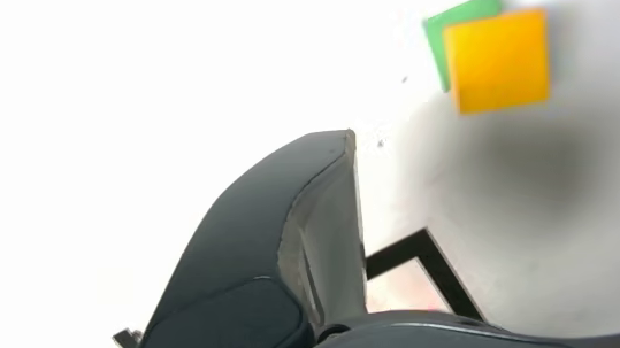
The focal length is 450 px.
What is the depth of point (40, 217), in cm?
35.3
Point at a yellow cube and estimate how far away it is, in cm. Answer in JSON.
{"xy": [498, 60], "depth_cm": 21.5}
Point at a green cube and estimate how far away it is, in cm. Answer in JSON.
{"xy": [439, 32], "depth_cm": 23.3}
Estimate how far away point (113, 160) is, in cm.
32.7
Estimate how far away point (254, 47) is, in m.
0.286
